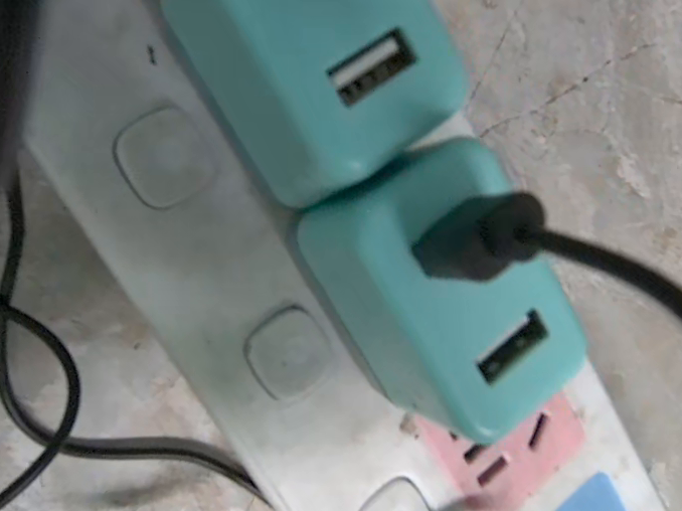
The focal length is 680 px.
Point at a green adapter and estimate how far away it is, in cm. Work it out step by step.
Location: (472, 351)
Endpoints: (380, 174), (519, 424)
Apparent size = sqrt((519 - 380)^2 + (424 - 174)^2) = 286 px
Actual size: about 4.1 cm
Depth = focal length * actual size / apparent size = 680 * 4.1 / 286 = 9.7 cm
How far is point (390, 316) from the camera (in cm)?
9.9
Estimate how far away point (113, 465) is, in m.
0.152
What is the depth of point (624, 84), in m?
0.198
